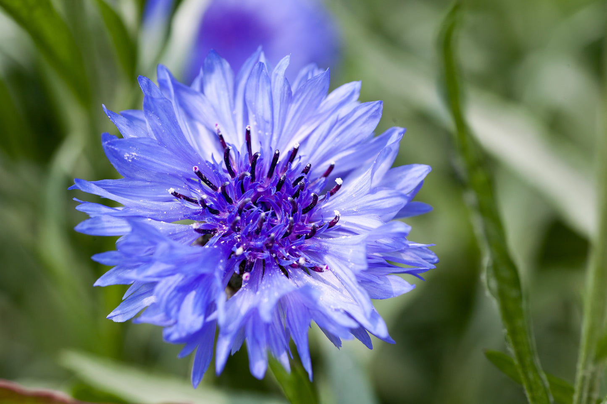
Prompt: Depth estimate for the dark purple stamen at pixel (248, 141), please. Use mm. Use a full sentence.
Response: Seen from the camera, the dark purple stamen at pixel (248, 141) lies at a depth of 92 mm.

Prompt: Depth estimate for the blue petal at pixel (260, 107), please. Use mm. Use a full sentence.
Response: Seen from the camera, the blue petal at pixel (260, 107) lies at a depth of 91 mm.

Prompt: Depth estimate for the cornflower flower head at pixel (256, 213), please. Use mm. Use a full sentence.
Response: Seen from the camera, the cornflower flower head at pixel (256, 213) lies at a depth of 89 mm.

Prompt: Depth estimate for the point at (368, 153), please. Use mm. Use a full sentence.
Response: Seen from the camera, the point at (368, 153) lies at a depth of 91 mm.

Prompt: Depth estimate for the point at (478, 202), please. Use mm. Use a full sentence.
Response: Seen from the camera, the point at (478, 202) lies at a depth of 90 mm.

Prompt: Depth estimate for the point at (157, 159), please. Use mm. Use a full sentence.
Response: Seen from the camera, the point at (157, 159) lies at a depth of 85 mm.

